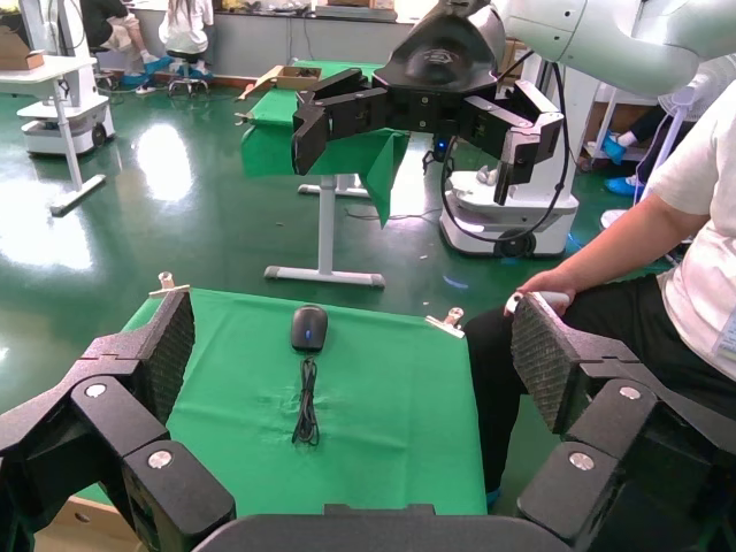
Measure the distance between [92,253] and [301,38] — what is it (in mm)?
3235

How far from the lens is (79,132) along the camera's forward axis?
3.13 meters

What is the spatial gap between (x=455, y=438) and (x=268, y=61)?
4.73 metres

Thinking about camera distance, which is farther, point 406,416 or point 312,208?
point 312,208

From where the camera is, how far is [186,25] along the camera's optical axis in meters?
4.30

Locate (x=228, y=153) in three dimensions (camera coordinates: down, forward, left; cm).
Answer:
(-85.1, 340.9, 97.5)

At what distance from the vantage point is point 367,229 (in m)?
2.55

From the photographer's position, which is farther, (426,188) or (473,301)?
(426,188)

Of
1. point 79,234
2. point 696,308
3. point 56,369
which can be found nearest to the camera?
point 696,308

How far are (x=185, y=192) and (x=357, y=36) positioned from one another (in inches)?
101.60

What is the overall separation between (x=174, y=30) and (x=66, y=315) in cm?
346.2

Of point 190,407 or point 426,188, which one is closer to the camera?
point 190,407

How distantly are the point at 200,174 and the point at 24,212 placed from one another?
39.66 inches

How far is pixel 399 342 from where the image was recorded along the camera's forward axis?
86.2 cm

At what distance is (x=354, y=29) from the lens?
450.5cm

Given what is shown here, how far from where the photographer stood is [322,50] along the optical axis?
461.8 cm

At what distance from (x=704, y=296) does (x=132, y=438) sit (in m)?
0.70

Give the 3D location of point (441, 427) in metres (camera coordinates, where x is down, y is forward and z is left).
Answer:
(0.215, 0.718, -0.102)

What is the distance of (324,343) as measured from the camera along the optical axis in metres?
0.84

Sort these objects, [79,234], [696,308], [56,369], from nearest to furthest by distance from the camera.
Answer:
1. [696,308]
2. [56,369]
3. [79,234]

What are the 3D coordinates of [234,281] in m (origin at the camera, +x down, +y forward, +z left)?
(0.023, 2.128, 0.584)

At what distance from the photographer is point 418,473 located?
2.119 feet

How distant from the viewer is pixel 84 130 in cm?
316.4
